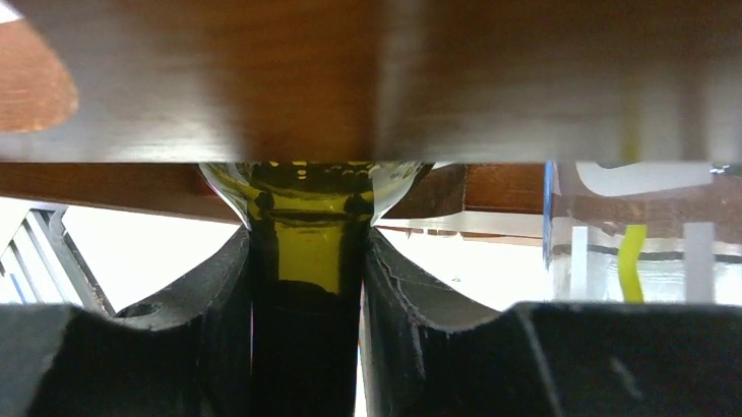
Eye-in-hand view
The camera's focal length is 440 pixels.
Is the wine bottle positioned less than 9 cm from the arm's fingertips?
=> Yes.
